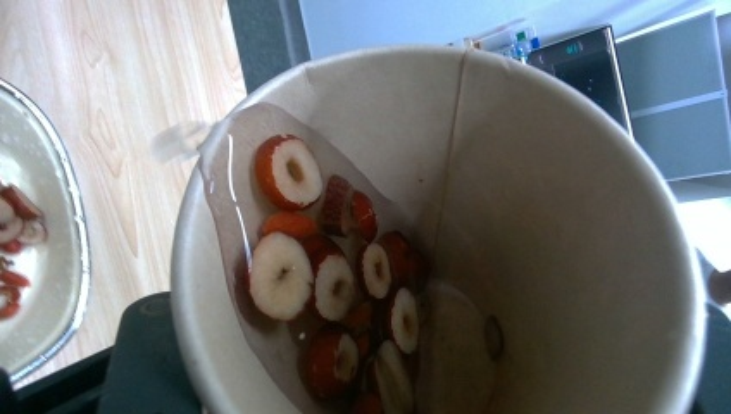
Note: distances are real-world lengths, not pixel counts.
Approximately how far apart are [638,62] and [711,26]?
24.4 cm

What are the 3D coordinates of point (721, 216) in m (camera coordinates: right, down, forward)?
(1.449, 0.040, 1.511)

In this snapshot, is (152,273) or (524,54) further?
(524,54)

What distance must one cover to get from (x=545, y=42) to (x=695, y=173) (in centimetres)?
89.3

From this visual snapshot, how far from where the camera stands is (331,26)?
1591mm

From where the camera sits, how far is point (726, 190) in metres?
1.565

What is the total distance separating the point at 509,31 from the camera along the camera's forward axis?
1288 millimetres

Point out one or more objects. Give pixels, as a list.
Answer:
- paper cup (447, 233)

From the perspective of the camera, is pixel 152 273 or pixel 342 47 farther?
pixel 342 47

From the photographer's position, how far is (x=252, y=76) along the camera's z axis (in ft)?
4.607

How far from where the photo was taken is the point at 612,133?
2.67 inches

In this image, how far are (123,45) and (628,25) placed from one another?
176.4 centimetres

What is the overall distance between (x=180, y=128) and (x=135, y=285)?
167mm

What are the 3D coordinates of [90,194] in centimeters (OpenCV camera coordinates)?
(-22.8, -1.0, 30.9)

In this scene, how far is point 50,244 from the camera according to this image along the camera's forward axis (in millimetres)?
189

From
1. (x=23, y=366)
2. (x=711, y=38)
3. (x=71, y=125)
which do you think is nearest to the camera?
(x=23, y=366)

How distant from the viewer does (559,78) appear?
147.3 centimetres

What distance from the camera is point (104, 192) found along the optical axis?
1.047ft
